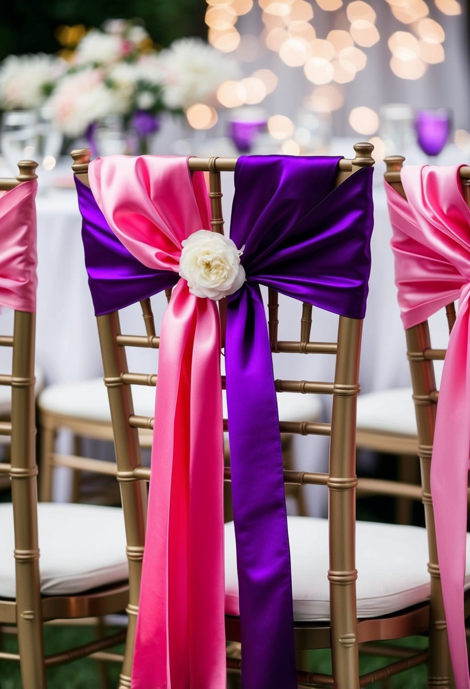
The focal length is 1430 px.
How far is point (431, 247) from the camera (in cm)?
178.5
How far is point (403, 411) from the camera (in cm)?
231.0
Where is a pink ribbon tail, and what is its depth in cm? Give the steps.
Position in the image: (184, 509)
Opposite edges: (178, 688), (187, 286)
Size in the image = √((187 - 178)² + (688 - 286)²) = 402 px
Real size ≈ 50.4 cm
Distance = focal length × real size / size in the image = 1430 × 50.4 / 402 = 179.3 cm
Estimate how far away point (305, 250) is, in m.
1.72
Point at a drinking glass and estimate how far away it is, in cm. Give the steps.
Position in the image: (48, 139)
Opposite edges: (45, 105), (50, 169)
Size in the image = √((50 - 45)² + (169 - 105)²) = 64 px
Real size ≈ 12.2 cm
Distance = focal length × real size / size in the image = 1430 × 12.2 / 64 = 272.6 cm
